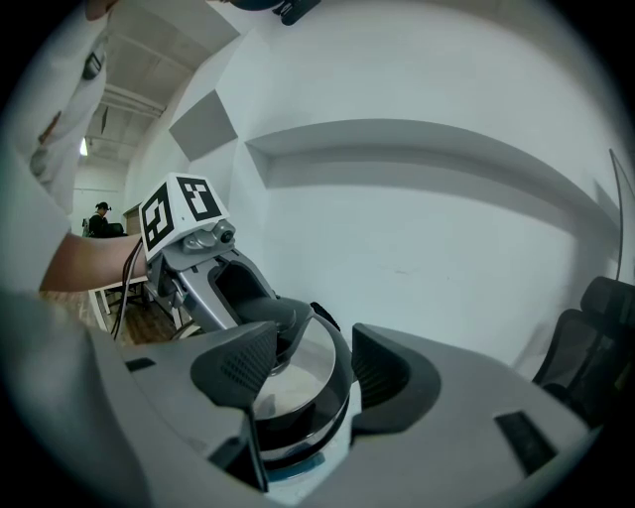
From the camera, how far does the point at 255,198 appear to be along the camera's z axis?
1.876ft

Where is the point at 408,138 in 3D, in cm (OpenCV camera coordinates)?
(28.7, -35.5, 36.3)

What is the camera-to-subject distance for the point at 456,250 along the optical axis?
1.308 feet

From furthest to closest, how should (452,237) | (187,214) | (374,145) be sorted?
1. (374,145)
2. (452,237)
3. (187,214)

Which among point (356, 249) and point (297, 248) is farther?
point (297, 248)

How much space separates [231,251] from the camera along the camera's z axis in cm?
18.2

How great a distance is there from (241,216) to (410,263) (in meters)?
0.625

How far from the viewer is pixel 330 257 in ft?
1.800

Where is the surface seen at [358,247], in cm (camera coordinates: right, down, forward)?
(14.5, -1.2, 51.3)

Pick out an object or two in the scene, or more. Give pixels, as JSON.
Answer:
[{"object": "pressure cooker", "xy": [303, 430]}]

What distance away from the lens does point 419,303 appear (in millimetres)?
452

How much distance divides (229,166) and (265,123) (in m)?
0.199

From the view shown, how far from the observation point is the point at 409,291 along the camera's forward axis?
18.24 inches

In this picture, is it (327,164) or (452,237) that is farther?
(327,164)

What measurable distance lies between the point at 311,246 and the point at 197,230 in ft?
1.480

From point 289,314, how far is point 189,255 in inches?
4.57

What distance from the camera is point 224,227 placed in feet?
0.502

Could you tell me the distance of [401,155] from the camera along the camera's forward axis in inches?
16.99
